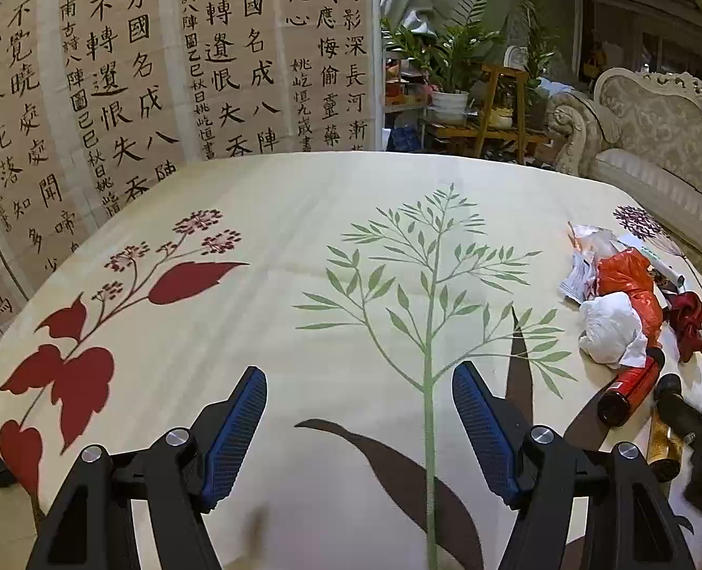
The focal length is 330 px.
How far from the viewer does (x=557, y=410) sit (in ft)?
0.47

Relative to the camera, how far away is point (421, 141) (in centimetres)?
144.1

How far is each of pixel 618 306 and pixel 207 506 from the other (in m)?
0.22

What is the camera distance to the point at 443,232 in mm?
281

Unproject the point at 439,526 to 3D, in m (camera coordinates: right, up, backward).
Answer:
(0.037, -0.104, -0.108)

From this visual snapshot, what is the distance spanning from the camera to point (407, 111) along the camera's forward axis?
131.5 centimetres

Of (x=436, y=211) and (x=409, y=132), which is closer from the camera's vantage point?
(x=436, y=211)

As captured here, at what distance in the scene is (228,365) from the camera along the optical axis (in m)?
0.18

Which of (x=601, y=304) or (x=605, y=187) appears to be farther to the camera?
(x=605, y=187)

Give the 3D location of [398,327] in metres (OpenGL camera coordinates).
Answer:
(0.029, -0.026, -0.197)

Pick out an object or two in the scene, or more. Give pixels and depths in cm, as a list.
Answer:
- cream floral-print tabletop (302, 199): 34.2 cm

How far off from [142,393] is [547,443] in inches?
8.04

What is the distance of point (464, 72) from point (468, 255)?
124.9 centimetres

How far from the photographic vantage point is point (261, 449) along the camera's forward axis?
140 millimetres

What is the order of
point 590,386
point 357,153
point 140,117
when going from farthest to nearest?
1. point 140,117
2. point 357,153
3. point 590,386

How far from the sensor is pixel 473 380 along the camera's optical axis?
3.78 inches

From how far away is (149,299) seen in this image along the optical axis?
0.23m

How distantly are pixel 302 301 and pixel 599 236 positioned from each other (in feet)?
0.91
